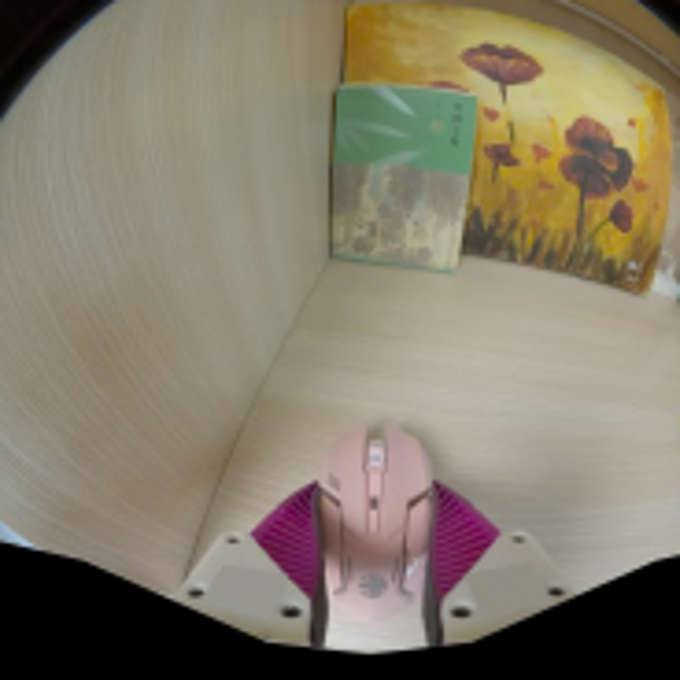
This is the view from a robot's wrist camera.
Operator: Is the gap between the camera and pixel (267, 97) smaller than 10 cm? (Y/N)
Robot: N.
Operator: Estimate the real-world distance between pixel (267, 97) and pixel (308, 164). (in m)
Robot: 0.109 m.
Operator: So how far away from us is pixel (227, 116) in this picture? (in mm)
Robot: 160 mm.
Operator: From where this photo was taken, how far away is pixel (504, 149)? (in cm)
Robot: 31.6 cm.
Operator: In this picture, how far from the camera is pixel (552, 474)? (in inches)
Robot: 7.5 in.
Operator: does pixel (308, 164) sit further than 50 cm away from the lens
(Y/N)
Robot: N.
